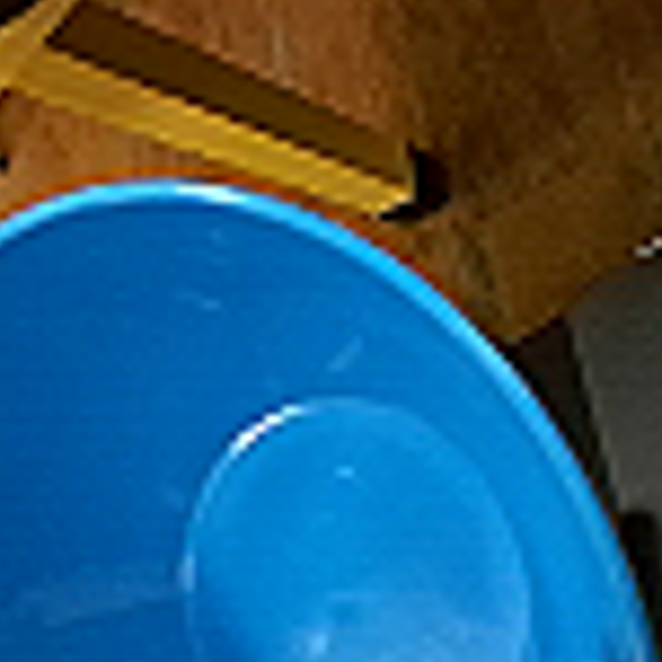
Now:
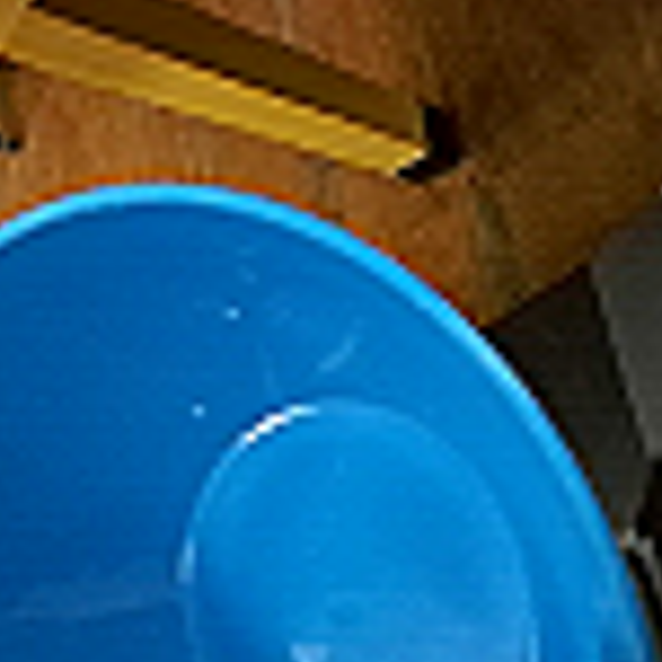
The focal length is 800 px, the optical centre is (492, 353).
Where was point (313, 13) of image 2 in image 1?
[309, 56]
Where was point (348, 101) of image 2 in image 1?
[338, 143]
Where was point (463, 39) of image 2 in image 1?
[454, 89]
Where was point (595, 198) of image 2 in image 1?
[576, 249]
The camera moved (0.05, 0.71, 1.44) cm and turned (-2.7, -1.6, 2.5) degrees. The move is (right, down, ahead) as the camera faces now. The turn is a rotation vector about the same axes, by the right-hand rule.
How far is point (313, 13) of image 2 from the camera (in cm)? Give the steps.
In image 1: (309, 56)
Lens distortion: small
Without the rotation = (309, 56) rotated by (2.7, 1.6, -2.5) degrees = (315, 22)
Disparity in y = 22 − 13 = 9 px, too small to triangulate
Estimated depth ≈ 131.7 cm
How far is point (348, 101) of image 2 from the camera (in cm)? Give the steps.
In image 1: (338, 143)
Lens distortion: small
Without the rotation = (338, 143) rotated by (2.7, 1.6, -2.5) degrees = (349, 110)
Disparity in y = 110 − 101 = 9 px, too small to triangulate
Estimated depth ≈ 92.5 cm
